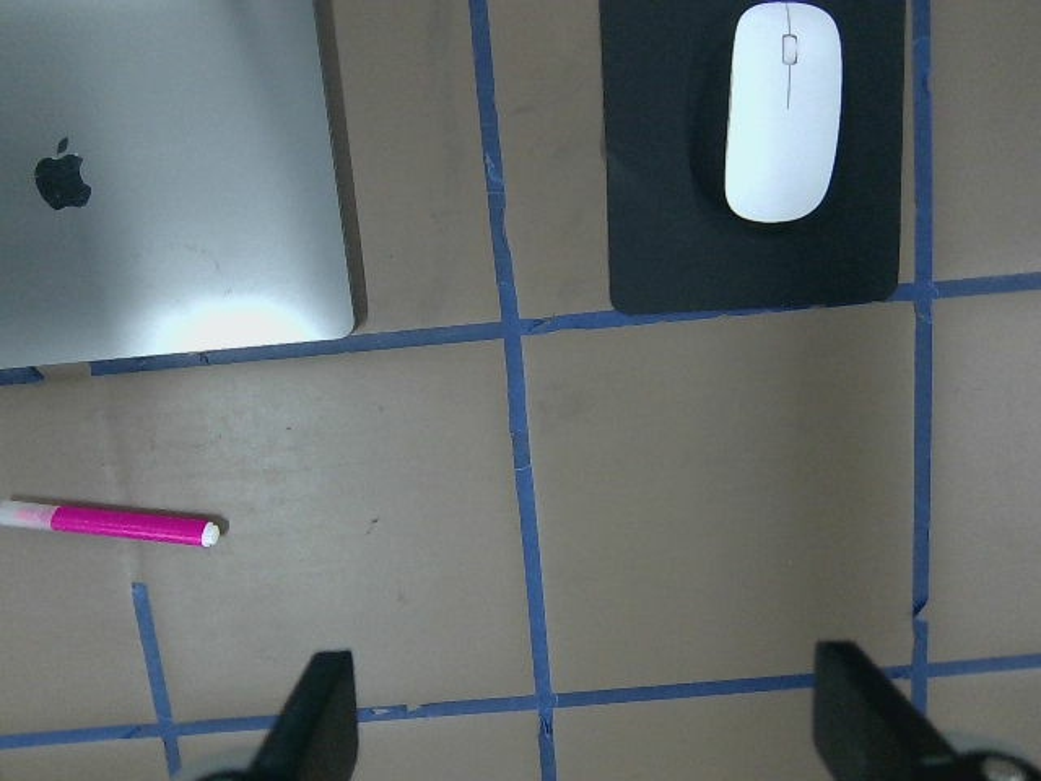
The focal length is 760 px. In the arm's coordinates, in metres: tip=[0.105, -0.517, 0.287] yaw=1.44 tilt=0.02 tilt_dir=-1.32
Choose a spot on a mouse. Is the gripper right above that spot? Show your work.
Mouse: at (786, 61)
Where the gripper would land: (552, 429)
Error right in the picture ≈ 0.123 m
Error up in the picture ≈ 0.197 m
Picture right, in the arm's axes = (cos(yaw), sin(yaw)) = (cos(1.44), sin(1.44)) = (0.130, 0.991)
Picture up, in the arm's axes = (-sin(yaw), cos(yaw)) = (-0.991, 0.130)
Move = error right · picture right + error up · picture up = 0.123 · (0.130, 0.991) + 0.197 · (-0.991, 0.130) = (-0.179, 0.148) m
Goal = tip + move = (0.105, -0.517) + (-0.179, 0.148) = (-0.074, -0.369) m
Distance to move = √((-0.179)² + 0.148²) = 0.232 m
Lined up (within 0.02 m)? 0.232 ≥ 0.02, so no
